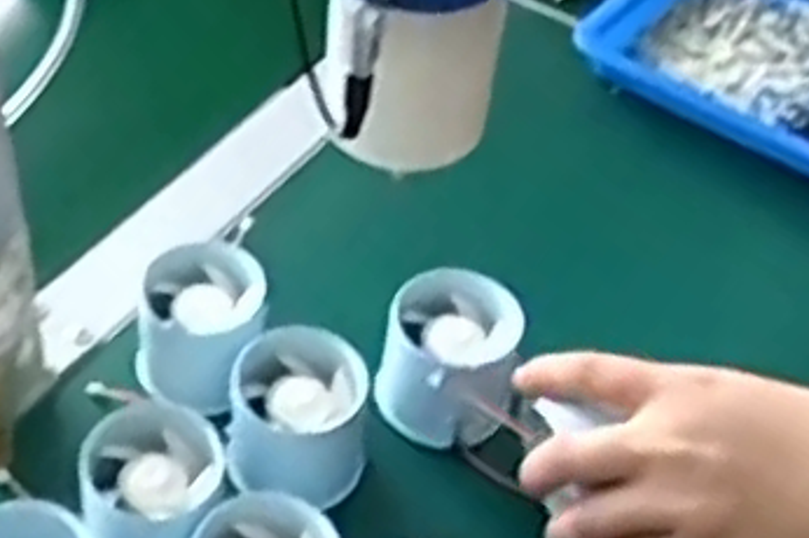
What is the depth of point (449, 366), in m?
0.508
